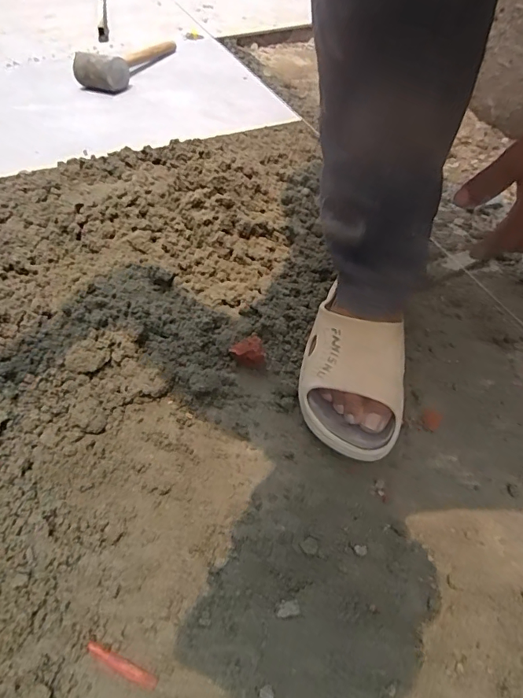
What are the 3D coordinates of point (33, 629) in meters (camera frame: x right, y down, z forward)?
(-0.176, 0.216, 0.355)

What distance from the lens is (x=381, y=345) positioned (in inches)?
18.21

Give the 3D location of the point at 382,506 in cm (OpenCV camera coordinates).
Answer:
(11.3, 14.7, 42.8)

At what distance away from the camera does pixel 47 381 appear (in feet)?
1.666

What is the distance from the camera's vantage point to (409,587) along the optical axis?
15.06 inches

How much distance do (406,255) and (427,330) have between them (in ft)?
0.523

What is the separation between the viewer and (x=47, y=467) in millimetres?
453

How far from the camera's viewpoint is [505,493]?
43.3 centimetres

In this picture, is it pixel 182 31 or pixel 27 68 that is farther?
pixel 182 31

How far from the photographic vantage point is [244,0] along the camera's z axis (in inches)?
74.75

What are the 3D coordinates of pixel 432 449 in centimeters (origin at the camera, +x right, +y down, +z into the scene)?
(17.3, 10.2, 46.4)

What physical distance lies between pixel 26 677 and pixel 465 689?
32.1 cm

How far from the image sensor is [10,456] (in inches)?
17.54

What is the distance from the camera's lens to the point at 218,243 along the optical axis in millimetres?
585

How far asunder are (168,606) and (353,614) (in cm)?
15.1

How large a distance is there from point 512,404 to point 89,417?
1.471 feet

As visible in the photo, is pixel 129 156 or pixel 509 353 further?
pixel 129 156

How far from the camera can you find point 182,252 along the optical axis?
23.43 inches

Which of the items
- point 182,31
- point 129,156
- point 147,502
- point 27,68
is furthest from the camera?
point 182,31

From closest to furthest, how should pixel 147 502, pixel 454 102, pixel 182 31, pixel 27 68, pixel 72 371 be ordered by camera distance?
pixel 454 102 < pixel 147 502 < pixel 72 371 < pixel 27 68 < pixel 182 31

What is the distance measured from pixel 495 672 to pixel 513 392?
27.2 cm

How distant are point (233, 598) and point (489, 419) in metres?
0.313

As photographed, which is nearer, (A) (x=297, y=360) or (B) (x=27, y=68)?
(A) (x=297, y=360)
